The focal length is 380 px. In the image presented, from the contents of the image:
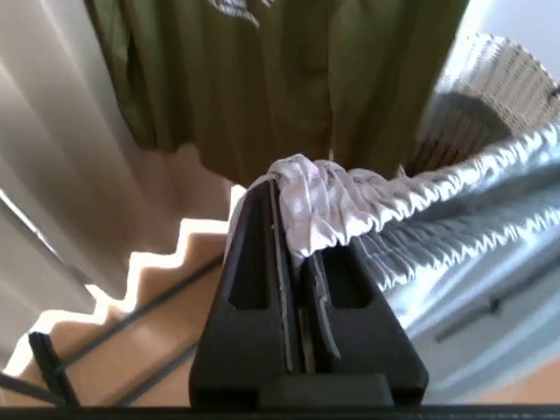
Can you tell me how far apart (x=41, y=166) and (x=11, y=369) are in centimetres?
61.5

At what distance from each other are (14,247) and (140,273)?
0.388m

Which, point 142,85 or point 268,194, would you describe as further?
point 142,85

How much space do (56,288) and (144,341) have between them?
250 mm

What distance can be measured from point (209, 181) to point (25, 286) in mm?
491

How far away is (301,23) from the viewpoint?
445 mm

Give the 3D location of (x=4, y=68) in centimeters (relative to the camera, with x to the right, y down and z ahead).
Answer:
(-38.7, -19.9, 51.0)

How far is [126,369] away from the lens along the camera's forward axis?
0.920m

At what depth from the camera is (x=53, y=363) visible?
2.973 ft

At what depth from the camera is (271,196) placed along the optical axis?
108mm

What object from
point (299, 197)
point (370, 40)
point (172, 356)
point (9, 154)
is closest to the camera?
point (299, 197)

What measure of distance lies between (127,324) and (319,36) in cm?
85.5

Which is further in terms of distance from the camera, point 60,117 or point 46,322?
point 46,322

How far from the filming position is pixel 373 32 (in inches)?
16.59

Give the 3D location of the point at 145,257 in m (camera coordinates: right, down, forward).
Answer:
(-0.384, 0.134, 1.067)

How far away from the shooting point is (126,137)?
0.689 m

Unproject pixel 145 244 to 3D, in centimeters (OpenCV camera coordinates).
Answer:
(-35.7, 9.0, 99.1)

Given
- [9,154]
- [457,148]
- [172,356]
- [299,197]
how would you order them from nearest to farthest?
[299,197], [9,154], [172,356], [457,148]

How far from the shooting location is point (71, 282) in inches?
34.19

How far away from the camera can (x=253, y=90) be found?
0.541 m

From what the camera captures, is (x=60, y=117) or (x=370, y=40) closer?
(x=370, y=40)

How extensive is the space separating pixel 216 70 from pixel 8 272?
0.630 metres

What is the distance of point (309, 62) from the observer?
0.483m
